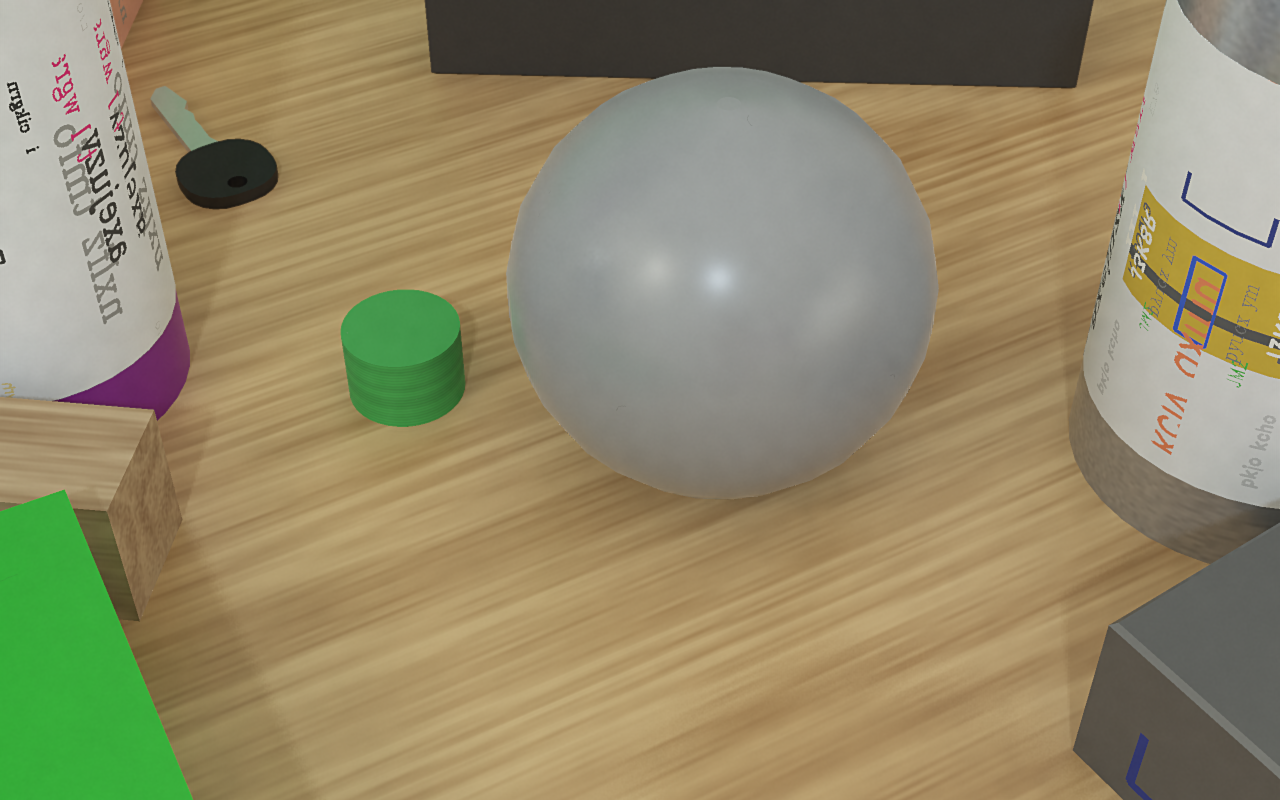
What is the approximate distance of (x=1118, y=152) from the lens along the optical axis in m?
0.364

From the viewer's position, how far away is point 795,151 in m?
0.250

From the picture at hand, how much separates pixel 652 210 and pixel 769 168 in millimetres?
18

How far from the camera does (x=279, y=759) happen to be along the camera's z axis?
253 millimetres

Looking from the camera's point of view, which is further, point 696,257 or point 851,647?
point 851,647

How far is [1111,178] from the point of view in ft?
1.171

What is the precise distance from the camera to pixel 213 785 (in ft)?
0.818

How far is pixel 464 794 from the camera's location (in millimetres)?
248

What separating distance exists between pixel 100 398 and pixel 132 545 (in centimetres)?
3.6

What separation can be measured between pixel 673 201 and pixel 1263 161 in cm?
8.0

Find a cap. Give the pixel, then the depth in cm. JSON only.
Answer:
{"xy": [403, 357], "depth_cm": 29.5}

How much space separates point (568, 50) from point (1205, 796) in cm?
21.5

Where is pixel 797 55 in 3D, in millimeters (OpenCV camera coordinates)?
(34, -74, 377)

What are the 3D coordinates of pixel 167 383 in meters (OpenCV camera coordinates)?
(-0.082, -0.003, 0.304)

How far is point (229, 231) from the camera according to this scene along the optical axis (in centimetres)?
34.3

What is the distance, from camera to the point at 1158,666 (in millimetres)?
229

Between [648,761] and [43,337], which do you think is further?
[43,337]

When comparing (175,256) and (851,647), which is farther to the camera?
(175,256)

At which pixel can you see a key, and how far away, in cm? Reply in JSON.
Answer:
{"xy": [214, 160], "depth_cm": 35.6}
